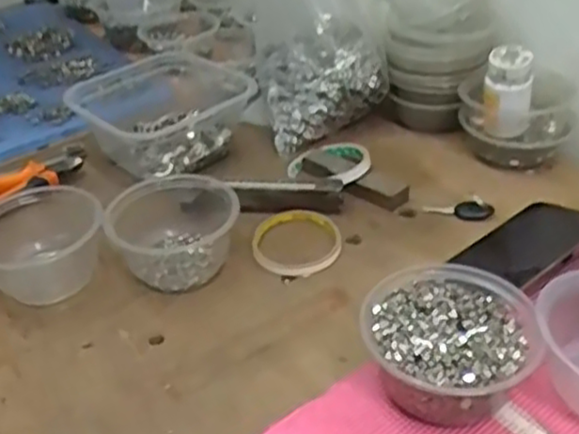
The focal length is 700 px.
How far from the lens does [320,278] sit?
0.609 m

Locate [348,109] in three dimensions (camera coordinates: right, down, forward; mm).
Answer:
(67, -123, 799)

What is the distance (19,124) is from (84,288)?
0.386 meters

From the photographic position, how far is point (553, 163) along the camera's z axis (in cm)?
72.5

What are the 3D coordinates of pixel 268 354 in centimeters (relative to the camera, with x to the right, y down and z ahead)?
(-1.7, 10.8, 54.5)

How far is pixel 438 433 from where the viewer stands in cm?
46.3

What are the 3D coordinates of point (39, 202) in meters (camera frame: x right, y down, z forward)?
(-0.238, -0.014, 0.652)

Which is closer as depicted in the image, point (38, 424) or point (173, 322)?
point (38, 424)

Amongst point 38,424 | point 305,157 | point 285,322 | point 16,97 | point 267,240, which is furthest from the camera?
point 16,97

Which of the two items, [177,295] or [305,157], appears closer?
[177,295]

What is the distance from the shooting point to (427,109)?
2.590 feet

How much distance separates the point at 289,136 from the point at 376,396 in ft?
1.210

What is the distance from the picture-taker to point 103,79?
0.796m

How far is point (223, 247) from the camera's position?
63.4 centimetres

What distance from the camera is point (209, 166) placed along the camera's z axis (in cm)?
78.0

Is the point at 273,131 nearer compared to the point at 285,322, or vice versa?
the point at 285,322

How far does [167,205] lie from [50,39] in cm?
54.1

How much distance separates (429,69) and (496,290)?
1.121 ft

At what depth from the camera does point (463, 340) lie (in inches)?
18.36

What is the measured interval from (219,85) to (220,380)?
1.584 ft

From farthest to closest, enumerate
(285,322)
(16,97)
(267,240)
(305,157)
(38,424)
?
1. (16,97)
2. (305,157)
3. (267,240)
4. (285,322)
5. (38,424)

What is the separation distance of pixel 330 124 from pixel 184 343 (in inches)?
14.02

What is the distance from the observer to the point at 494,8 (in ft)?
2.429
